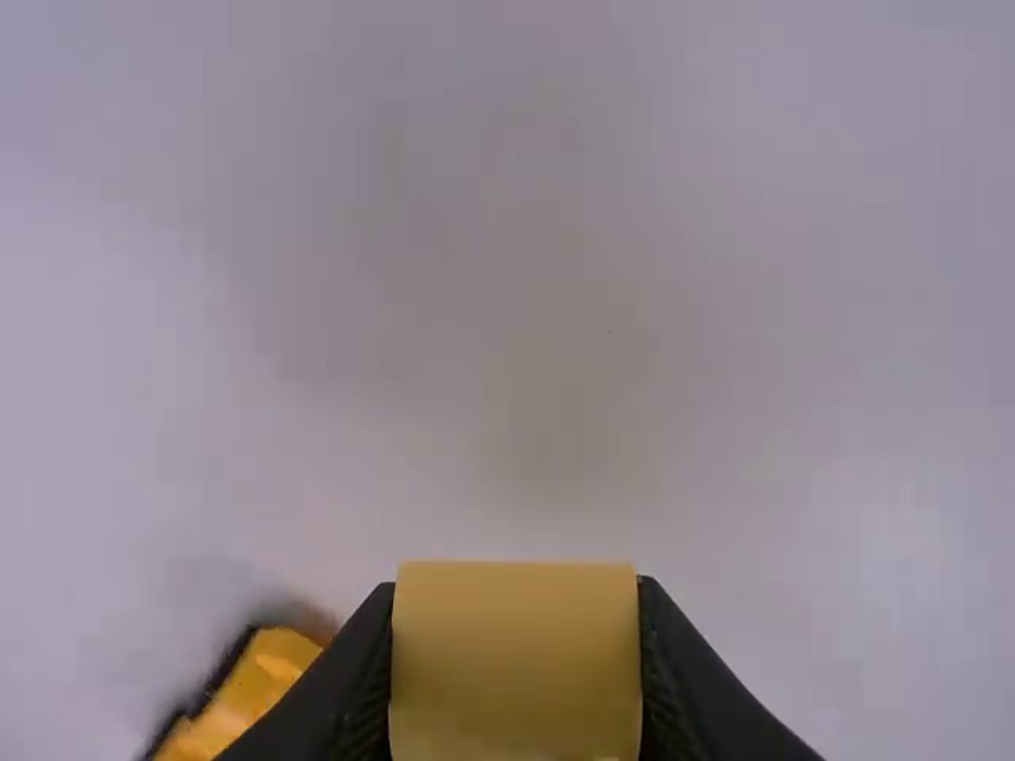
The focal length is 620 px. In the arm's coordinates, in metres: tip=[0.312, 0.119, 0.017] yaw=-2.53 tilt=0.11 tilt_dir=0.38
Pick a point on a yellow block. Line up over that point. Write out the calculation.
Yellow block: pixel (517, 657)
Going straight down, the gripper lands at: (513, 615)
Error right in the picture ~ 0.002 m
Error up in the picture ~ 0.008 m, after correcting for the viewing angle (in raw pixels, the point is below the landing spot)
Picture right, in the arm's axes = (cos(yaw), sin(yaw)) = (cos(-2.53), sin(-2.53)) = (-0.819, -0.574)
Picture up, in the arm's axes = (-sin(yaw), cos(yaw)) = (0.574, -0.819)
Move = error right * picture right + error up * picture up = 0.002 * (-0.819, -0.574) + 0.008 * (0.574, -0.819) = (0.003, -0.008) m
Target = tip + move = (0.312, 0.119) + (0.003, -0.008) = (0.315, 0.111) m
Distance to move = sqrt(0.003**2 + (-0.008)**2) = 0.009 m
Lined up before the move (within 0.02 m)? 0.009 < 0.02, so yes
